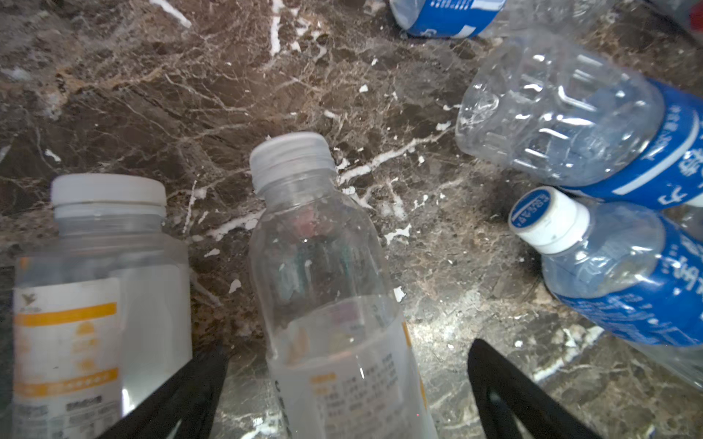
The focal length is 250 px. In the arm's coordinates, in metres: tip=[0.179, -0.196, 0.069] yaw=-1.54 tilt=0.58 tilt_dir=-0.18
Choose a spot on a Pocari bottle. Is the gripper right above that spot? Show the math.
Pocari bottle: at (562, 116)
Where the gripper would land: (342, 354)
Error right in the image ≈ 0.108 m
Error up in the image ≈ 0.095 m
Image right, in the arm's axes = (cos(yaw), sin(yaw)) = (cos(-1.54), sin(-1.54)) = (0.031, -1.000)
Image up, in the arm's axes = (-sin(yaw), cos(yaw)) = (1.000, 0.031)
Move = error right · image right + error up · image up = 0.108 · (0.031, -1.000) + 0.095 · (1.000, 0.031) = (0.098, -0.105) m
New position = tip + move = (0.179, -0.196) + (0.098, -0.105) = (0.277, -0.301) m
Distance to move = √(0.098² + (-0.105)²) = 0.144 m
Lined up (within 0.02 m)? 0.144 ≥ 0.02, so no
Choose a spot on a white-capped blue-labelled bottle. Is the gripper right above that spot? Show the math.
White-capped blue-labelled bottle: at (438, 19)
Where the gripper would land: (342, 354)
Error right in the image ≈ 0.060 m
Error up in the image ≈ 0.157 m
Image right, in the arm's axes = (cos(yaw), sin(yaw)) = (cos(-1.54), sin(-1.54)) = (0.031, -1.000)
Image up, in the arm's axes = (-sin(yaw), cos(yaw)) = (1.000, 0.031)
Move = error right · image right + error up · image up = 0.060 · (0.031, -1.000) + 0.157 · (1.000, 0.031) = (0.159, -0.055) m
New position = tip + move = (0.179, -0.196) + (0.159, -0.055) = (0.338, -0.251) m
Distance to move = √(0.159² + (-0.055)²) = 0.168 m
Lined up (within 0.02 m)? 0.168 ≥ 0.02, so no
